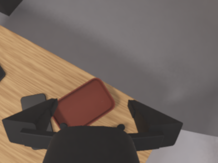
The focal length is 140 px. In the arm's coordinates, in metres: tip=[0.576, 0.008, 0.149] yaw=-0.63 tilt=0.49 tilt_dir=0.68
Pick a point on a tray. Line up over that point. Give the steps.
Tray: pixel (84, 104)
Going straight down, the gripper lands at: (81, 101)
Offset right in the image ≈ 0.007 m
Offset up in the image ≈ -0.008 m
Image right, in the arm's axes = (cos(yaw), sin(yaw)) = (cos(-0.63), sin(-0.63)) = (0.808, -0.589)
Image up, in the arm's axes = (-sin(yaw), cos(yaw)) = (0.589, 0.808)
Move = offset right × image right + offset up × image up = 0.007 × (0.808, -0.589) + (-0.008) × (0.589, 0.808) = (0.001, -0.011) m
Goal = tip + move = (0.576, 0.008) + (0.001, -0.011) = (0.577, -0.003) m
Distance to move = √(0.001² + (-0.011)²) = 0.011 m
Lined up before moving (within 0.02 m)? 0.011 < 0.02, so yes
